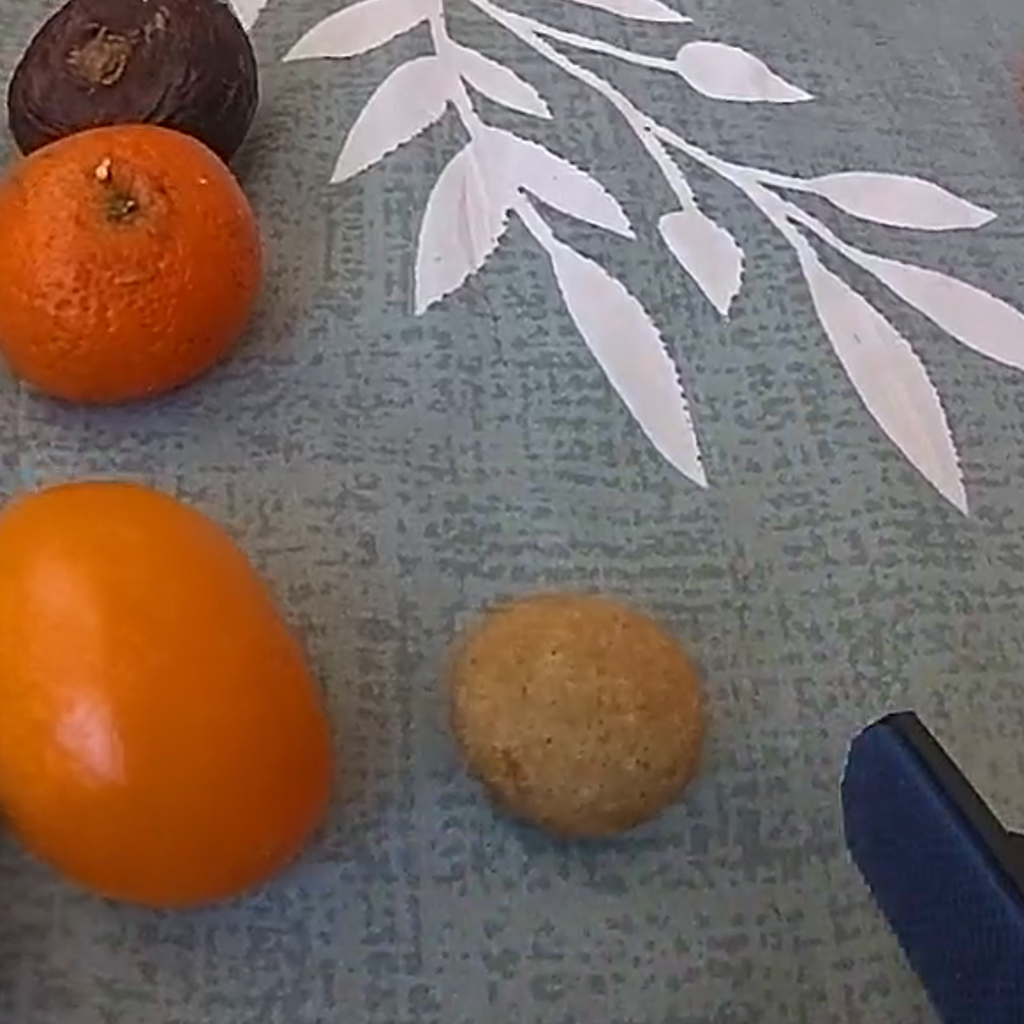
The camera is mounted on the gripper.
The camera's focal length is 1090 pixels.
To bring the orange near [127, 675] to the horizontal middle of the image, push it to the right.
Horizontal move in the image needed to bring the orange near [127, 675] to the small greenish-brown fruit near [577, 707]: right.
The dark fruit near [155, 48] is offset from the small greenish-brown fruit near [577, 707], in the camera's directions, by 0.06 metres left, 0.09 metres up and 0.05 metres forward.
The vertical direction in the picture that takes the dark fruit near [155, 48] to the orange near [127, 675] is down.
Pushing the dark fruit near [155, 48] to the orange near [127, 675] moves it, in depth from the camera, closer
